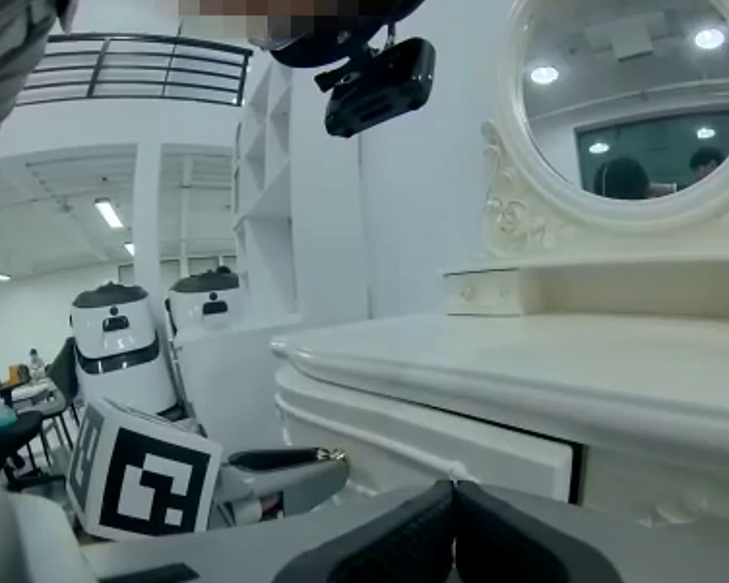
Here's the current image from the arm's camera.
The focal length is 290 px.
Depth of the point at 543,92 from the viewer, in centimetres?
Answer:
Maybe 49.4 centimetres.
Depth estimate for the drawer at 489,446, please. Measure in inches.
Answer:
Close to 5.7 inches.
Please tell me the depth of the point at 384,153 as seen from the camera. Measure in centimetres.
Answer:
94.0 centimetres from the camera.
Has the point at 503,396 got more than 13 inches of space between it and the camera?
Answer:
no
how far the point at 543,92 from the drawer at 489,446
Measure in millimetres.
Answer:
That's roughly 690 millimetres.
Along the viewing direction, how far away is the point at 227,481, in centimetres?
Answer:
I'd estimate 18.0 centimetres.
